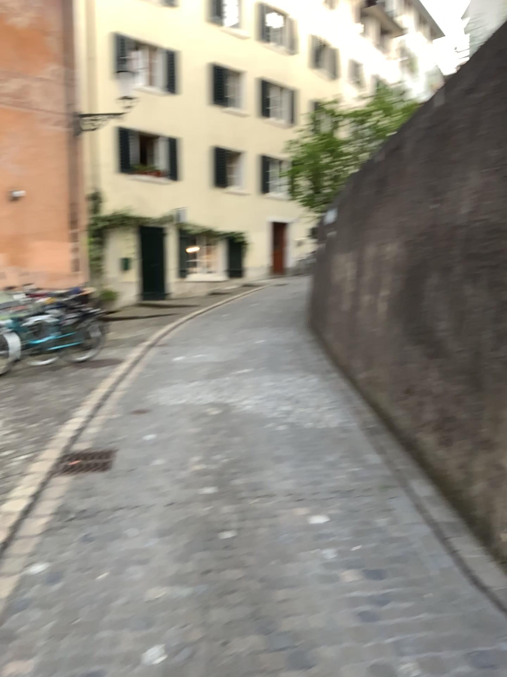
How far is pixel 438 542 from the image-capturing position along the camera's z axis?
2922 mm

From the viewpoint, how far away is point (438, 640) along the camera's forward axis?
224cm

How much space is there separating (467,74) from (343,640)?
325 centimetres

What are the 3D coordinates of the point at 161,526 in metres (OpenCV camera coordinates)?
(-0.52, 1.06, 3.19)

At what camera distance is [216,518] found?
10.7 ft

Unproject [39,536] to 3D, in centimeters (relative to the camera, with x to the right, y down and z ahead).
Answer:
(-117, 109, 309)

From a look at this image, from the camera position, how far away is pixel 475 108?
3346 millimetres

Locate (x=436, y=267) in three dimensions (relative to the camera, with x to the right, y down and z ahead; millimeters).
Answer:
(1192, -456, 3740)

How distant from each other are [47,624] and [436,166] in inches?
138

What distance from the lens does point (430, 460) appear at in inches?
140

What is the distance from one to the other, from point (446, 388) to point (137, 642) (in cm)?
220

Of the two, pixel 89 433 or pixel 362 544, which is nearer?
pixel 362 544

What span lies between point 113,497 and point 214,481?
0.66 m

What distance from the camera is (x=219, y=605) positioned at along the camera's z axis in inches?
96.7

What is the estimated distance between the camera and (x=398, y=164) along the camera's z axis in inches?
193

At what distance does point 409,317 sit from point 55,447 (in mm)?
2959

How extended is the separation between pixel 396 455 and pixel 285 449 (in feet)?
2.74

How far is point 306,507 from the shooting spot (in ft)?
11.1

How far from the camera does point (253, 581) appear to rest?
8.63ft

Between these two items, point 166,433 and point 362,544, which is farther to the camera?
point 166,433
